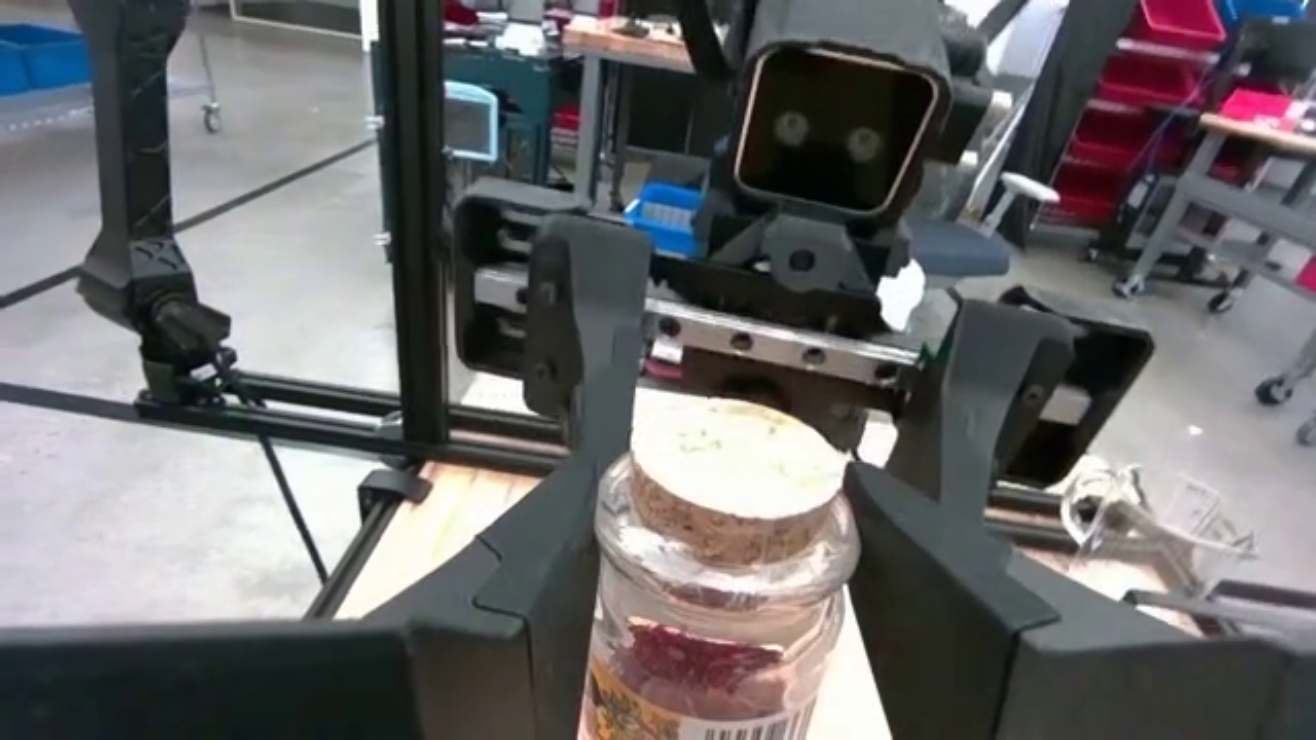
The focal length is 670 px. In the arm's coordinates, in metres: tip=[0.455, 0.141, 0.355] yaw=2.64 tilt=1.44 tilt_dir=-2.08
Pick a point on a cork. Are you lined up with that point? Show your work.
Cork: pixel (737, 471)
Spot straight below the gripper: (725, 489)
Gap right in the image ≈ -0.002 m
Gap up in the image ≈ -0.017 m (measured parallel to the ground, though from here the point appears above the landing spot)
Image right, in the arm's axes = (cos(yaw), sin(yaw)) = (cos(2.64), sin(2.64)) = (-0.877, 0.481)
Image up, in the arm's axes = (-sin(yaw), cos(yaw)) = (-0.481, -0.877)
Move = gap right × image right + gap up × image up = -0.002 × (-0.877, 0.481) + (-0.017) × (-0.481, -0.877) = (0.010, 0.014) m
New position = tip + move = (0.455, 0.141) + (0.010, 0.014) = (0.465, 0.155) m
Length of the move = √(0.010² + 0.014²) = 0.017 m
Lined up (within 0.02 m)? 0.017 < 0.02, so yes
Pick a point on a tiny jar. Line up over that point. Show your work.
Tiny jar: pixel (724, 527)
Spot straight below the gripper: (725, 489)
Gap right in the image ≈ -0.004 m
Gap up in the image ≈ -0.025 m
Image right, in the arm's axes = (cos(yaw), sin(yaw)) = (cos(2.64), sin(2.64)) = (-0.877, 0.481)
Image up, in the arm's axes = (-sin(yaw), cos(yaw)) = (-0.481, -0.877)
Move = gap right × image right + gap up × image up = -0.004 × (-0.877, 0.481) + (-0.025) × (-0.481, -0.877) = (0.016, 0.020) m
New position = tip + move = (0.455, 0.141) + (0.016, 0.020) = (0.471, 0.161) m
Length of the move = √(0.016² + 0.020²) = 0.026 m
Lined up to begin with (within 0.02 m)? 0.026 ≥ 0.02, so no
